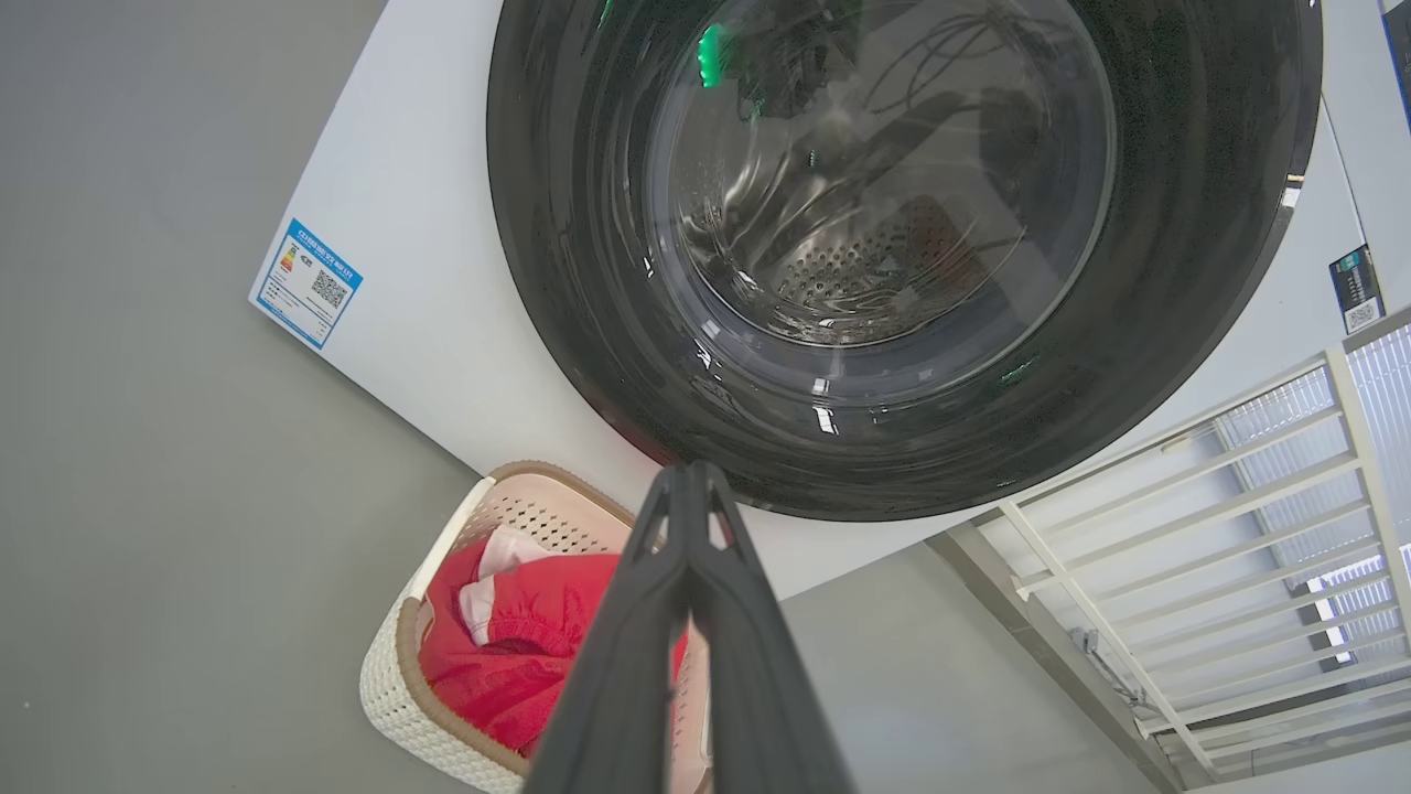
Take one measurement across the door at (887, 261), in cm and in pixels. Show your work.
Physical span ≈ 46.3 cm
Edge pixels: (506, 261), (1272, 261)
Span in pixels = 1272 − 506 = 766 px
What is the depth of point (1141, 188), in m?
0.298
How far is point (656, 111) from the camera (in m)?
0.336
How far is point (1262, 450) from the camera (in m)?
1.205
